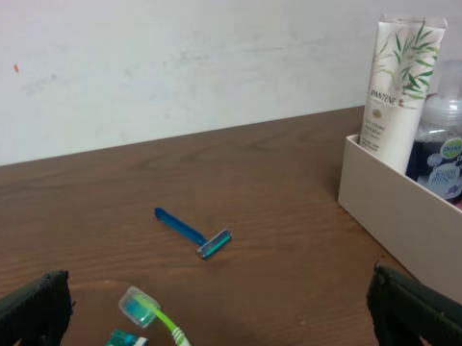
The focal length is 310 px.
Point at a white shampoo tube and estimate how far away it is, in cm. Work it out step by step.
Location: (410, 35)
Edge pixels: (369, 81), (426, 96)
Span in the image = sqrt((426 - 369)^2 + (96 - 81)^2) = 59 px
True span: about 5.1 cm
Distance = focal length * true span / span in the image = 310 * 5.1 / 59 = 26.8 cm
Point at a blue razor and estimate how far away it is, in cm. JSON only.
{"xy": [212, 245], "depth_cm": 33.7}
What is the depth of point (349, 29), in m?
0.57
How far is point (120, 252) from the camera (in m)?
0.35
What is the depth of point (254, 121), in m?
0.63
